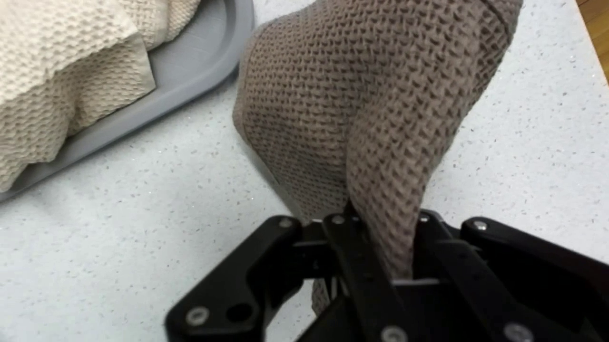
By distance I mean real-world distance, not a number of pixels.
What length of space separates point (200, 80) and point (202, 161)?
2.57 inches

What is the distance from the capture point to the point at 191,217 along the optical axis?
288mm

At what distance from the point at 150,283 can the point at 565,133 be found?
0.366 meters

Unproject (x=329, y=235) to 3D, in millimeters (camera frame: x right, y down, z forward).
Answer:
(7, 23, 114)

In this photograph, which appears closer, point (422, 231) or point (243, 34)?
point (422, 231)

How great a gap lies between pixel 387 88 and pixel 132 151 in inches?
8.83

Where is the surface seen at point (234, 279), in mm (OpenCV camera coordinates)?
(-20, 31, 95)

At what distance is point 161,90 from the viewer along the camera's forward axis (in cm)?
25.0

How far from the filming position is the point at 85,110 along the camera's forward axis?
0.245 meters

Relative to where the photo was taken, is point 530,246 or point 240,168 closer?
point 530,246

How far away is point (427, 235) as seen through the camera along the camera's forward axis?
116 millimetres

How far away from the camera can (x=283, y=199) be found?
285mm

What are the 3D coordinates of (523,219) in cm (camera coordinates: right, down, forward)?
(18.3, 4.5, 29.5)

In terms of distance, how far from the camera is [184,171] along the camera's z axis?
0.911ft

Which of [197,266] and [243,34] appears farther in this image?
[197,266]

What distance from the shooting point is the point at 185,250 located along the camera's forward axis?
295 mm

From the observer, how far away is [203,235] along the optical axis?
0.958ft

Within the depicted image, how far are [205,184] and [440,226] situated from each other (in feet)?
0.672

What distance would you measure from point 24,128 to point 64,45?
0.182 feet

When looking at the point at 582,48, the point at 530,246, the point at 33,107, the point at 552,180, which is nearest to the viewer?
the point at 530,246

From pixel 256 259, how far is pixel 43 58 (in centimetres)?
18.7

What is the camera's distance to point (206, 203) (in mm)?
285

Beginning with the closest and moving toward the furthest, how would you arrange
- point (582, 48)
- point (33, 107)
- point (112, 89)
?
1. point (33, 107)
2. point (112, 89)
3. point (582, 48)
